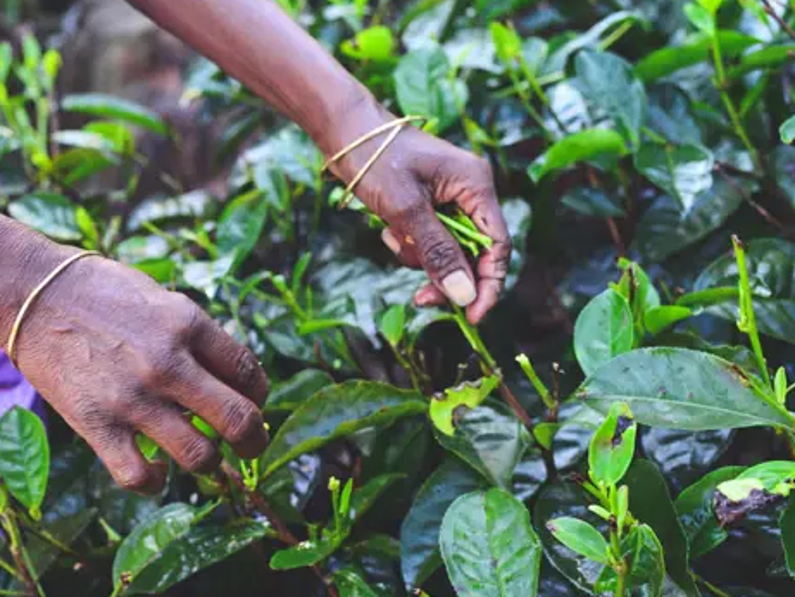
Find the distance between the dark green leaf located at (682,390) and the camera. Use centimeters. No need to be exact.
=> Approximately 75 centimeters
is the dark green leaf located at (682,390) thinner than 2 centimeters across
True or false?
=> False
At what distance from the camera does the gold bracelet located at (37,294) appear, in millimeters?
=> Approximately 756 millimeters
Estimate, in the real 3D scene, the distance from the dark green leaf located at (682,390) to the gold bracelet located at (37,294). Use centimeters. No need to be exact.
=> Approximately 29 centimeters
